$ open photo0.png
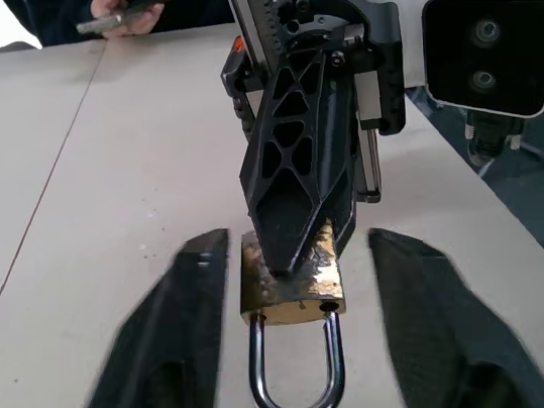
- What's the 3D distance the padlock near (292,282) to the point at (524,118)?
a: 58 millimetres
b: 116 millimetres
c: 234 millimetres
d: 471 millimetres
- b
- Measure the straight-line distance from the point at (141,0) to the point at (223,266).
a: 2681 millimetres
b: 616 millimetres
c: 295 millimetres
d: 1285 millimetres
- b
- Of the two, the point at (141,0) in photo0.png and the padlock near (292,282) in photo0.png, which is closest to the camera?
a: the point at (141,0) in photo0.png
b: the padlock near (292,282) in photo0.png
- b
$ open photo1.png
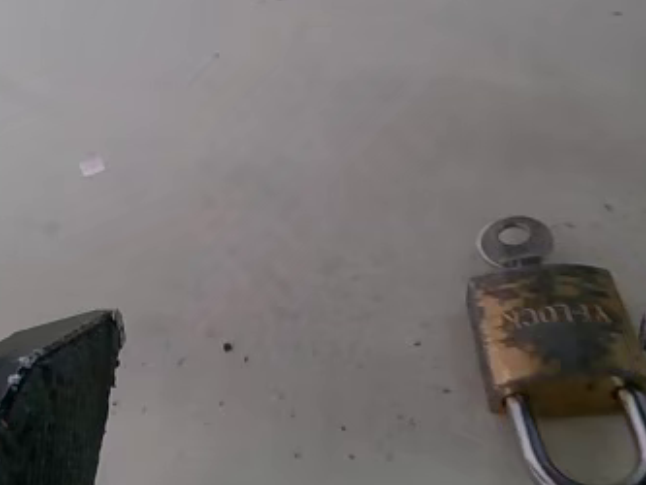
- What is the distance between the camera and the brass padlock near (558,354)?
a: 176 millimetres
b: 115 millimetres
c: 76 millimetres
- b
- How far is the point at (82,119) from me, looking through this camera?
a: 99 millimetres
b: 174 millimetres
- b
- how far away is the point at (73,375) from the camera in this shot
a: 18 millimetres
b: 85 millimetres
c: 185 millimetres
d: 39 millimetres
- b
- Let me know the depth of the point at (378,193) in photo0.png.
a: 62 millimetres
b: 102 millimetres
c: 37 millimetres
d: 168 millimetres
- d
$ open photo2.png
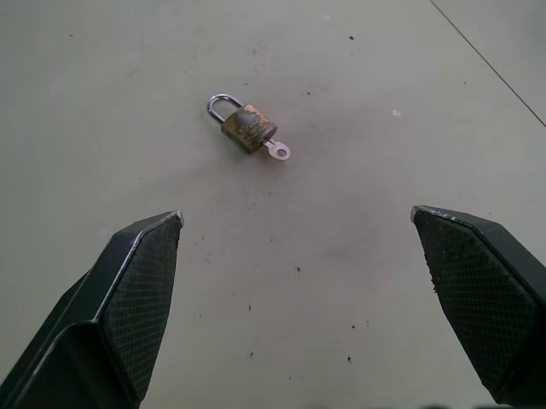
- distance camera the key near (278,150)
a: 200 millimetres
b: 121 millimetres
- a
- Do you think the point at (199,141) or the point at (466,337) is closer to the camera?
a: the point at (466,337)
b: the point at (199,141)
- a
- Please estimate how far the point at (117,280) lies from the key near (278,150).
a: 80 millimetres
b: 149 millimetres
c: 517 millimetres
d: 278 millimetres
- b
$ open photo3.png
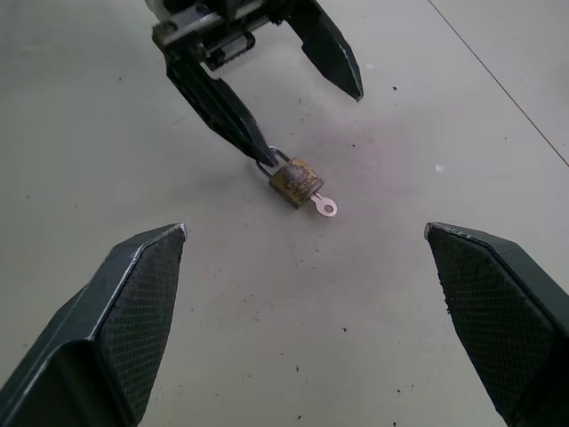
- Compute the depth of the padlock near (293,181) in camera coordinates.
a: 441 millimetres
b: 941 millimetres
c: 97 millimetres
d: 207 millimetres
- d
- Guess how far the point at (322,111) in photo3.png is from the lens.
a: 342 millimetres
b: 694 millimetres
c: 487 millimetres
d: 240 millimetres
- d
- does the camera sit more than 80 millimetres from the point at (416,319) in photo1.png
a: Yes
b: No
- a
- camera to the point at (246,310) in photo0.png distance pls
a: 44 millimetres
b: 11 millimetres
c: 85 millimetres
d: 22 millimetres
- c
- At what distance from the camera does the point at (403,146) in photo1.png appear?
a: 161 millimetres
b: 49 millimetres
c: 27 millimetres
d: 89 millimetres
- a
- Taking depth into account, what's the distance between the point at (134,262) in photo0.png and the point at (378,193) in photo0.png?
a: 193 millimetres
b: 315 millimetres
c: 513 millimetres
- a
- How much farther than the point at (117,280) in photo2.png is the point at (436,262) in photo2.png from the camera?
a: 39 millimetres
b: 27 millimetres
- b
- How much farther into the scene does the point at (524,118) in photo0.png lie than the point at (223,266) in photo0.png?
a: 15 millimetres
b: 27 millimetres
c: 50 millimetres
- c
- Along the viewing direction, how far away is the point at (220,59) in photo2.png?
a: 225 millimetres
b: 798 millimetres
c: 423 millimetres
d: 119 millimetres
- a
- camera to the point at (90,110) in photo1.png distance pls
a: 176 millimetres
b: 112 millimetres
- a
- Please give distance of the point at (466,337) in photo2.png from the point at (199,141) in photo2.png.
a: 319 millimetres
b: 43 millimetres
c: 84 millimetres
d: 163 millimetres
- d
